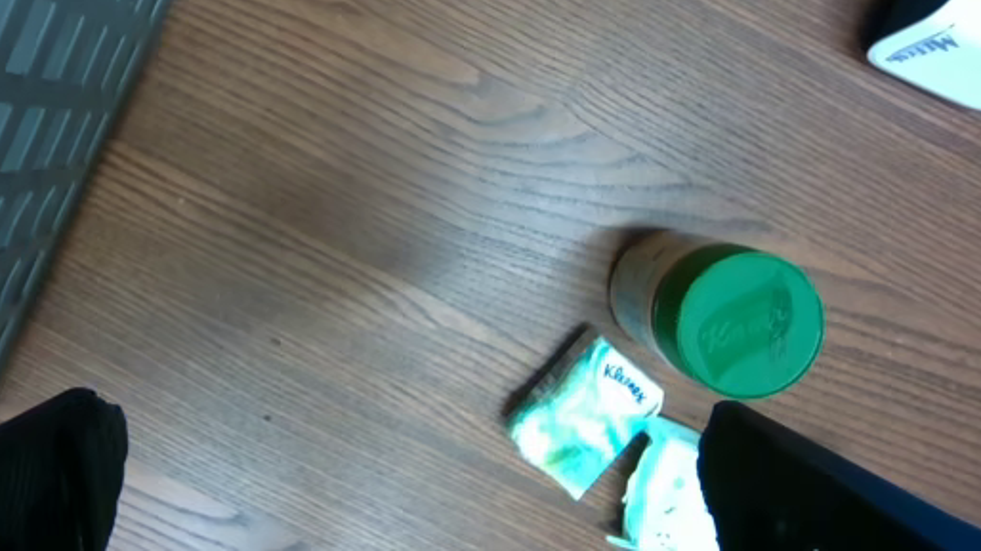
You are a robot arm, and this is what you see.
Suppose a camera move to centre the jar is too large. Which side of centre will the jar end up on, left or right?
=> Left
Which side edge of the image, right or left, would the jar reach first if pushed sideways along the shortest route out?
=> Right
